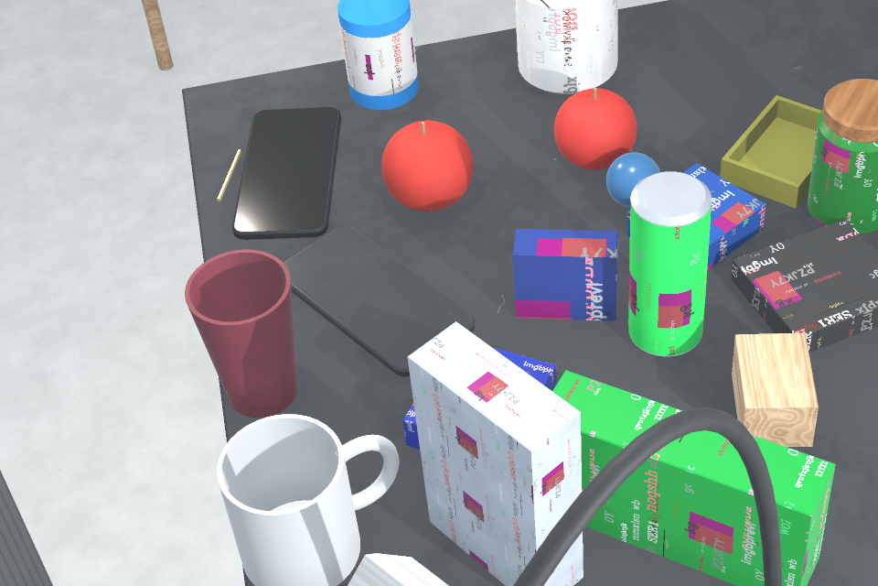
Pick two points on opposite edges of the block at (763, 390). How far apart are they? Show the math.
Actual span ≈ 5.4 cm
Opposite edges: (733, 390), (815, 390)
Span in pixels = 815 - 733 = 82 px
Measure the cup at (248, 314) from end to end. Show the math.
Actual span ≈ 11.8 cm
Opposite edges: (222, 253), (288, 404)
Span in pixels = sqrt((288 - 222)^2 + (404 - 253)^2) = 165 px
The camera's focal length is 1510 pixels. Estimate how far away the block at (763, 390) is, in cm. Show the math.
Depth = focal length * actual span / span in pixels = 1510 * 5.4 / 82 = 99.4 cm
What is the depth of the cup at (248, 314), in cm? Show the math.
Depth = focal length * actual span / span in pixels = 1510 * 11.8 / 165 = 108.0 cm
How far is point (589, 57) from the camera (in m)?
1.26
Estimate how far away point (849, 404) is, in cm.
103.0
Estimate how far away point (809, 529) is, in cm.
86.3
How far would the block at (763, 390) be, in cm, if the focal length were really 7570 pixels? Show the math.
Depth = focal length * actual span / span in pixels = 7570 * 5.4 / 82 = 498.5 cm
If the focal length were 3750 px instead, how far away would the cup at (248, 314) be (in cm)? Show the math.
Depth = focal length * actual span / span in pixels = 3750 * 11.8 / 165 = 268.2 cm
